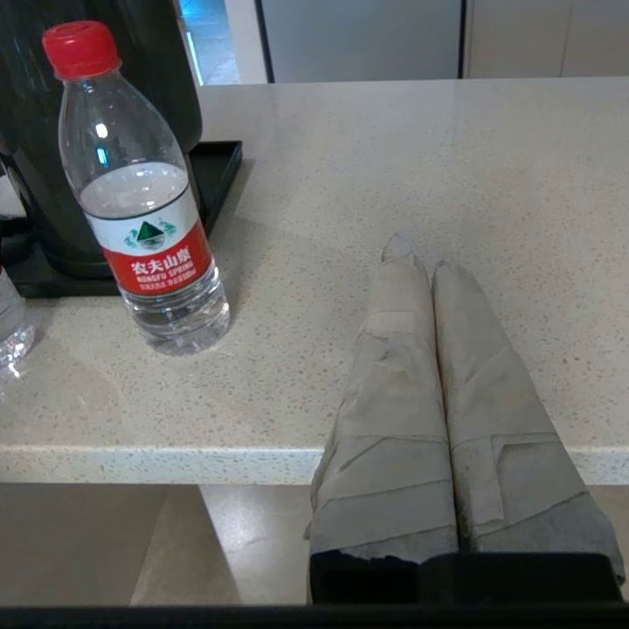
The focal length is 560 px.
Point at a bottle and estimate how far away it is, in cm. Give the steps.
Position in the image: (120, 149)
Endpoints: (83, 209), (185, 161)
Apparent size = √((185 − 83)² + (209 − 161)²) = 113 px
Real size ≈ 6.1 cm
Depth = focal length × real size / apparent size = 560 × 6.1 / 113 = 30.2 cm
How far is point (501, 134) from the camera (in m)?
0.612
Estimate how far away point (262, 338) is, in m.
0.396
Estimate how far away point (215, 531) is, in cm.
116.0
